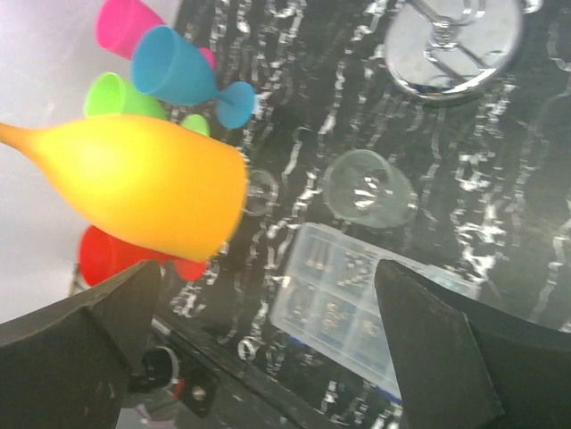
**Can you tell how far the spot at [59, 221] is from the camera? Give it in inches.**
28.4 inches

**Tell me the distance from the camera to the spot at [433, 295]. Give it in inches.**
4.0 inches

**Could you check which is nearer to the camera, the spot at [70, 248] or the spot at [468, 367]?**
the spot at [468, 367]

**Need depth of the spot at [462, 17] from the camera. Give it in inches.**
16.4 inches

